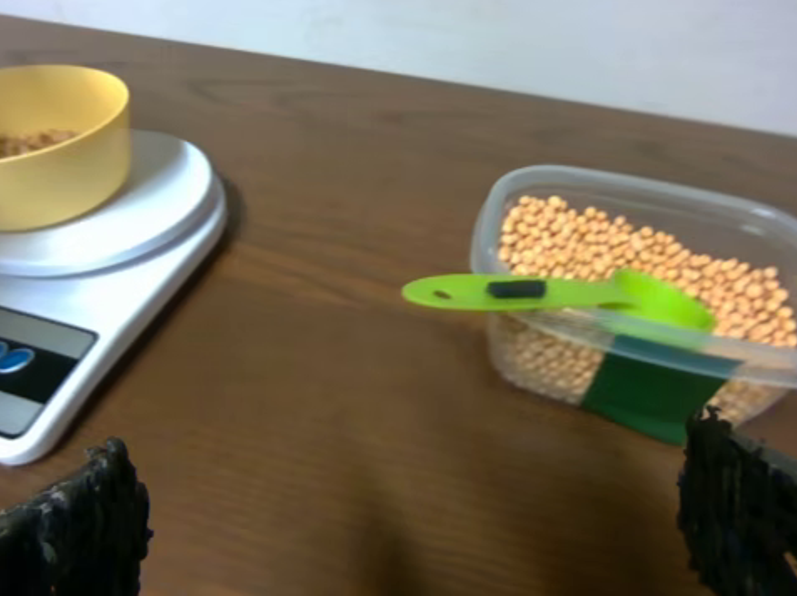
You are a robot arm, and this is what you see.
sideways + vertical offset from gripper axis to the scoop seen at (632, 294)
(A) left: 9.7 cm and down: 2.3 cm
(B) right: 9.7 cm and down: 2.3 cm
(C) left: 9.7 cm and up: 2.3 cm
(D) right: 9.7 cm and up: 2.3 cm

B

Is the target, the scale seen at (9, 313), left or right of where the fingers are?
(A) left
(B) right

A

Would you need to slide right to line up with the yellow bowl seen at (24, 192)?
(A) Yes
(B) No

B

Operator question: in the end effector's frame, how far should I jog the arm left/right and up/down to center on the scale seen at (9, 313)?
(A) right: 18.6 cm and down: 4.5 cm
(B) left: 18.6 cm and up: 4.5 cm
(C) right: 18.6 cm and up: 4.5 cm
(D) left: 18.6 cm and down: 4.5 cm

D

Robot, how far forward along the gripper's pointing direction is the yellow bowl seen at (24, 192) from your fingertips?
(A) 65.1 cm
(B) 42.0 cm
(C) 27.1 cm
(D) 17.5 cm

D

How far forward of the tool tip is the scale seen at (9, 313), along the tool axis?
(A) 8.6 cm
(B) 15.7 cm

B

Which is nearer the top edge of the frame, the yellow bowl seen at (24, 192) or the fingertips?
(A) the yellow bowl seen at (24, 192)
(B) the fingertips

A

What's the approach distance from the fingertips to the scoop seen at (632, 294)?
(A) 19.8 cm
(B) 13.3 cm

B

